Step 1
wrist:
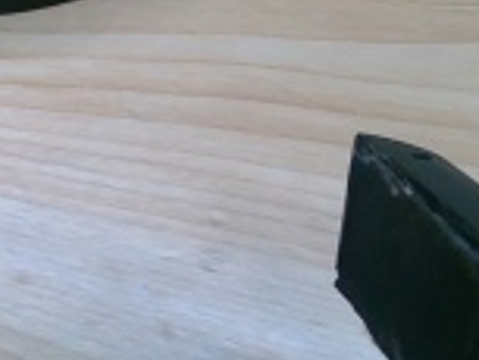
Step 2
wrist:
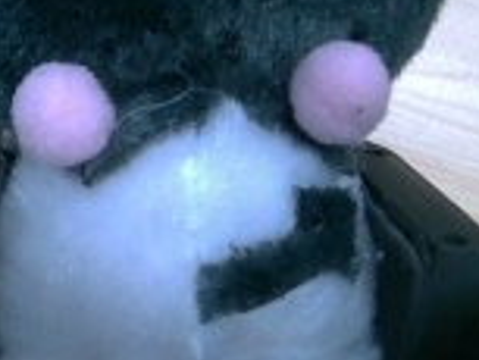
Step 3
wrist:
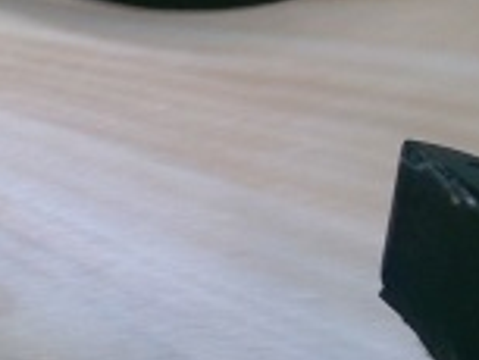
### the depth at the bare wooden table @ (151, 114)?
16.8 centimetres

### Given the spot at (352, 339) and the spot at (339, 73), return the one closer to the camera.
The spot at (352, 339)

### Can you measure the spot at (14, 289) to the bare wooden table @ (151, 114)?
5.7 centimetres

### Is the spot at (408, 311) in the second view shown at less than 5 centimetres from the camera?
No

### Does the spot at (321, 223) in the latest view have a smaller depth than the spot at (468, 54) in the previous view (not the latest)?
Yes

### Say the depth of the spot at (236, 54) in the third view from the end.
17.0 centimetres

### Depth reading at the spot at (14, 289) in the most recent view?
13.5 centimetres

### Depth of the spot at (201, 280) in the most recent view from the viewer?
14.3 centimetres

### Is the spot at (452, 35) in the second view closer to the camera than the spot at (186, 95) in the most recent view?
No

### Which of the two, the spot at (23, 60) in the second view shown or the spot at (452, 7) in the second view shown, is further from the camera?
The spot at (452, 7) in the second view shown

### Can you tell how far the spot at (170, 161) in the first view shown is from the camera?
14.9 centimetres

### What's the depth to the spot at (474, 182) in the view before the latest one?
31.9 centimetres

